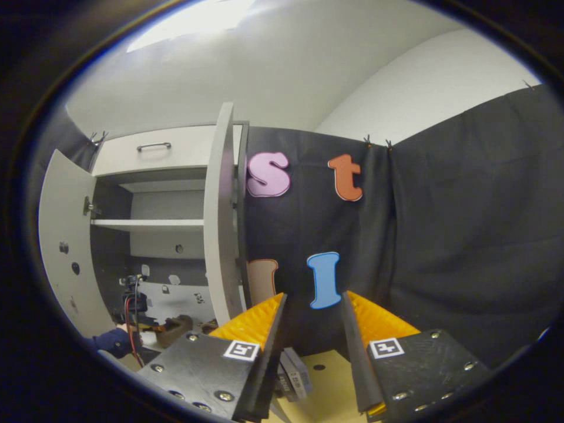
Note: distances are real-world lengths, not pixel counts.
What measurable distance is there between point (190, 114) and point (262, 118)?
3.261ft

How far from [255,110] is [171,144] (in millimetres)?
2066

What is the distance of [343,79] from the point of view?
4.897ft

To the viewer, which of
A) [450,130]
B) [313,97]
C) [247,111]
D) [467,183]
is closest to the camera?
[467,183]

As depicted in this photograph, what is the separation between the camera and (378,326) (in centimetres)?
7.9

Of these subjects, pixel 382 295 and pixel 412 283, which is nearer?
pixel 412 283

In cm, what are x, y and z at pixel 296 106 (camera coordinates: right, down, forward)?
(12.3, -149.4, 201.4)

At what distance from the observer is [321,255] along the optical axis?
736 mm

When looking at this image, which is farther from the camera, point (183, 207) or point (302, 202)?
point (302, 202)

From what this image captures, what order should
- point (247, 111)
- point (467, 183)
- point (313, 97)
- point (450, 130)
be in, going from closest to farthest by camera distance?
point (467, 183), point (450, 130), point (313, 97), point (247, 111)

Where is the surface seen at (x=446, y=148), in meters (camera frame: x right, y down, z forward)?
(0.728, -0.339, 0.565)

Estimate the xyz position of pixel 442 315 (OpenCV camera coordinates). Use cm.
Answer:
(64.2, 50.4, 45.1)

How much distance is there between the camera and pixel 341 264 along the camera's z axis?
29.33 inches

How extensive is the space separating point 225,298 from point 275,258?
1.829ft

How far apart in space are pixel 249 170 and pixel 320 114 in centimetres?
204.7

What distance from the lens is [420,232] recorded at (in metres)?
0.666

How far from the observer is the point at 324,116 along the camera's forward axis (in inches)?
87.95

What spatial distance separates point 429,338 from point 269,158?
816 millimetres

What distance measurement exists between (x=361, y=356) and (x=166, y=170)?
530 millimetres

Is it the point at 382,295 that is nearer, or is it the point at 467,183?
the point at 467,183

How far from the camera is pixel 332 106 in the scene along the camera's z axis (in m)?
2.007

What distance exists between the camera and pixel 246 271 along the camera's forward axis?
39.2 centimetres

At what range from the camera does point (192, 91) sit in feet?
4.954
